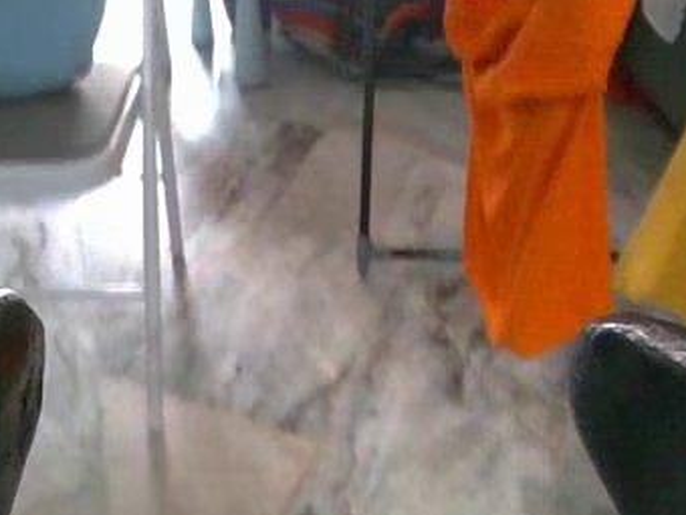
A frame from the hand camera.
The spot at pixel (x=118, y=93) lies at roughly 102.9 cm from the camera.
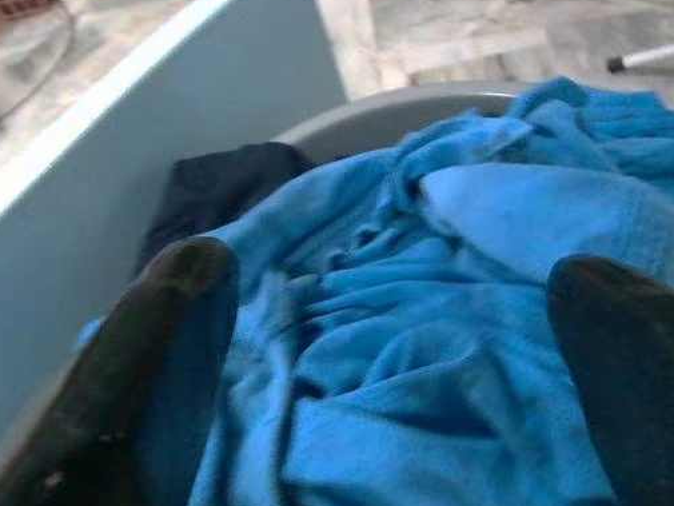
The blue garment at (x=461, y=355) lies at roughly 14.1 cm from the camera.
